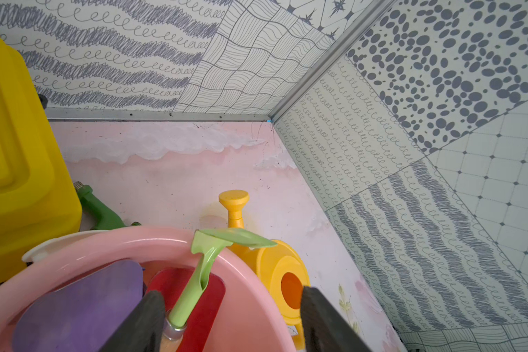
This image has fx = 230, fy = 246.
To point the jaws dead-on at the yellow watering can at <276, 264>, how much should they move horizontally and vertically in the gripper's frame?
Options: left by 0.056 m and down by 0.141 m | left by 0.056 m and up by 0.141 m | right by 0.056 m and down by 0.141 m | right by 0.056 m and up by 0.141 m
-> right by 0.056 m and down by 0.141 m
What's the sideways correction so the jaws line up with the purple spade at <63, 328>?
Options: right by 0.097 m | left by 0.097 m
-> left by 0.097 m
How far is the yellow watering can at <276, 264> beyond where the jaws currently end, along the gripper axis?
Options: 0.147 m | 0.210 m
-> 0.147 m
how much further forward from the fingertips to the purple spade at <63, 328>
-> 0.018 m
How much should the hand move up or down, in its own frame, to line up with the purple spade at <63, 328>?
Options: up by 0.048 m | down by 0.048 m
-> down by 0.048 m
